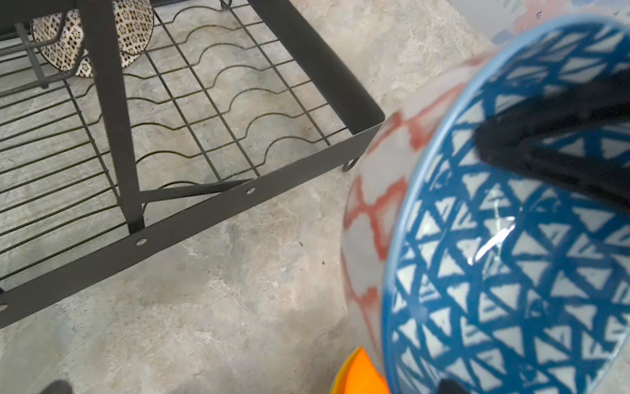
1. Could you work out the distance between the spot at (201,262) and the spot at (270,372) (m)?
0.105
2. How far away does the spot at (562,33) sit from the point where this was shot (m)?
0.097
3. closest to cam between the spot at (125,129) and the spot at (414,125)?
spot at (414,125)
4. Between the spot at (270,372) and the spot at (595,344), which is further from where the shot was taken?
spot at (270,372)
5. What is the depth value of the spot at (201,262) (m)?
0.327
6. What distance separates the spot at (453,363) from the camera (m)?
0.145
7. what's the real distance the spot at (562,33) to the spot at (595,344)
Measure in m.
0.101
